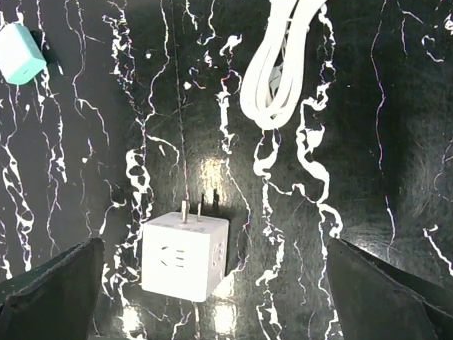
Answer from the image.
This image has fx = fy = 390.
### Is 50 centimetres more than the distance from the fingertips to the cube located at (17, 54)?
yes

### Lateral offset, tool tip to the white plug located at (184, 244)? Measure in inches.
1.0 inches left

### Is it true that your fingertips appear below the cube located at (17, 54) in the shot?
yes

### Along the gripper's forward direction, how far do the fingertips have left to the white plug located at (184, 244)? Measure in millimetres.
roughly 95 millimetres

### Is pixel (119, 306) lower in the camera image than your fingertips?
yes

